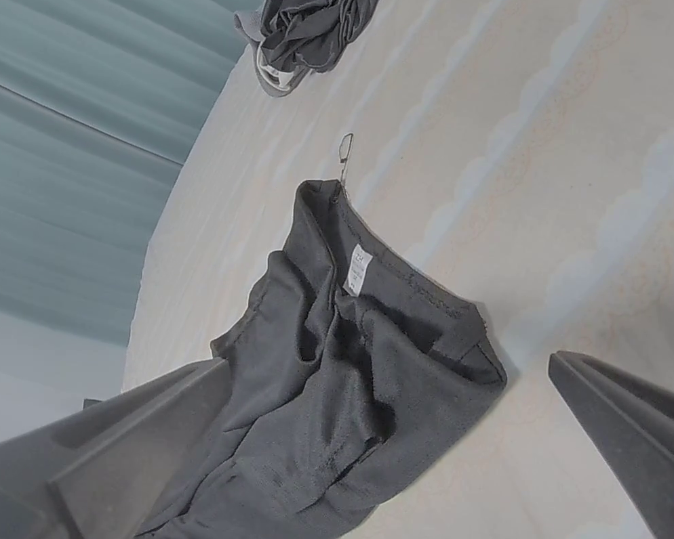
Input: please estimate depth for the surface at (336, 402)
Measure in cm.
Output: 19.0 cm
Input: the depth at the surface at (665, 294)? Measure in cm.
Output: 8.7 cm
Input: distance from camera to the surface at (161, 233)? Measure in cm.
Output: 126.8 cm
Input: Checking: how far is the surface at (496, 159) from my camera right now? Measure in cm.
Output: 15.6 cm
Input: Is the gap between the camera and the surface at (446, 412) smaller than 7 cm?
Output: no
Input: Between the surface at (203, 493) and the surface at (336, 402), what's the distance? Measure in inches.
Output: 10.7 in
